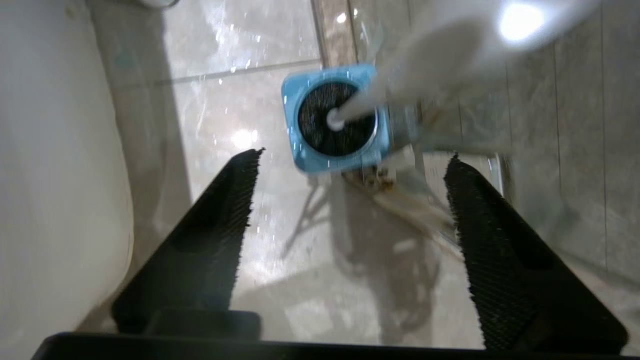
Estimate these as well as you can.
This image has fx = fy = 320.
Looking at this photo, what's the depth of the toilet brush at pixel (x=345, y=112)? 32.7 cm
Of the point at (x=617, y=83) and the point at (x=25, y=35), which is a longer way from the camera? The point at (x=617, y=83)
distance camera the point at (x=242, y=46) 47.1 cm
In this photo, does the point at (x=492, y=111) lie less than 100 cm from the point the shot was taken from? Yes
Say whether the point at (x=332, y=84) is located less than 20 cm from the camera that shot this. No
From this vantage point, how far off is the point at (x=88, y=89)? 42.6 cm
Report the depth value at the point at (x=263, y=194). 51.0 cm
